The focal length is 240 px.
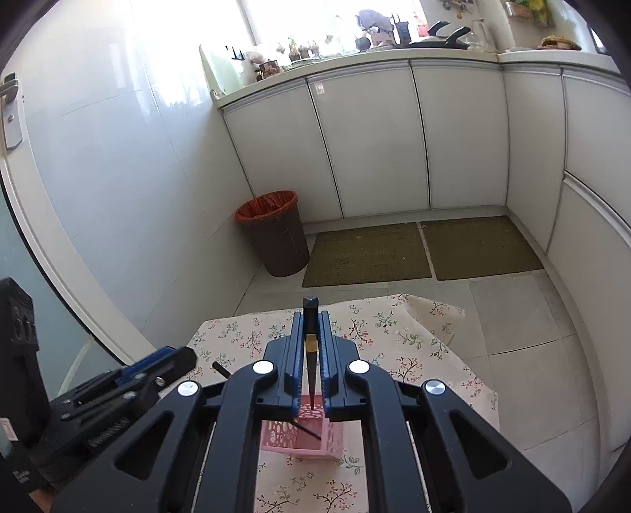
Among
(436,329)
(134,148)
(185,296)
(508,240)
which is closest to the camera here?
(436,329)

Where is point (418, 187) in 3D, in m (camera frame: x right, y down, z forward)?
(0.457, -0.314, 0.936)

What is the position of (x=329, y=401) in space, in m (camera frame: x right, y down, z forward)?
(0.006, 0.046, 0.070)

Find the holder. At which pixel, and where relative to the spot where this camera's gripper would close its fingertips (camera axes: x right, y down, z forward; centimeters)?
(299, 435), offset (-1.7, 19.9, 13.9)

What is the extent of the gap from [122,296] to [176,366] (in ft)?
1.70

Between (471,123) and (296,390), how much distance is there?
1059mm

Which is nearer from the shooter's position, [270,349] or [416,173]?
[270,349]

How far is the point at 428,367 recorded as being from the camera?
32.0cm

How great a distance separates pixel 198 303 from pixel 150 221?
318 millimetres

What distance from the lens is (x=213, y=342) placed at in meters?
0.48

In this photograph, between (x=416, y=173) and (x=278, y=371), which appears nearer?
(x=278, y=371)

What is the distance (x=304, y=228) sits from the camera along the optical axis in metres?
1.22

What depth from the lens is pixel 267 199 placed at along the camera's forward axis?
1048mm

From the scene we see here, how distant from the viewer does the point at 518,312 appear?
554 millimetres

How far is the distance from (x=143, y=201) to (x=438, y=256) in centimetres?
103.0

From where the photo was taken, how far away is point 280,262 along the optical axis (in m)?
1.00

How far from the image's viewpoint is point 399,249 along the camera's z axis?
3.168 feet

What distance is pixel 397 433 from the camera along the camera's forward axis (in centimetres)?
5.3
